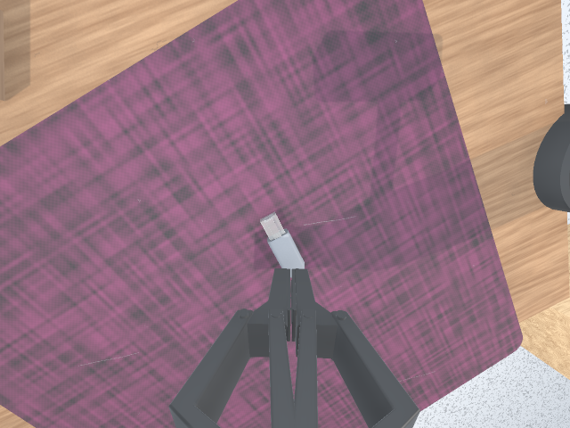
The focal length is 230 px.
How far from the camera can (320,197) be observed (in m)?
0.164

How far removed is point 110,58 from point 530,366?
2152mm

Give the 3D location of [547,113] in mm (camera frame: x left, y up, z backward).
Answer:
(-203, 77, -177)

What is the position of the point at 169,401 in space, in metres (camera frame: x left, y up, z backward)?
(0.093, -0.152, -0.186)

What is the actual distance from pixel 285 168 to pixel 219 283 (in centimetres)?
9.5

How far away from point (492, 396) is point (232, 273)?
1.984 meters

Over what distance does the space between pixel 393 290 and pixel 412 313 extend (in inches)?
1.35

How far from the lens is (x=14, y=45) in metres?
0.117

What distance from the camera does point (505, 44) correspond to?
0.158 metres

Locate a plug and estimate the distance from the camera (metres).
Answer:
(281, 243), 0.155 metres

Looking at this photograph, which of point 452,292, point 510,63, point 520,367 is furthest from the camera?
point 520,367

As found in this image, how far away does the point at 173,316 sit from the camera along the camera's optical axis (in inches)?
6.62

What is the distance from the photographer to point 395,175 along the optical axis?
0.169m

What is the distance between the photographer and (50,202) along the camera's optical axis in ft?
0.449

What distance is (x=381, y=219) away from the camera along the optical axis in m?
0.176

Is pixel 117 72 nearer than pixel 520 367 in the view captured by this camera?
Yes

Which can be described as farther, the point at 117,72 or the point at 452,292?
the point at 452,292

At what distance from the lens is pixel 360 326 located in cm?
19.9
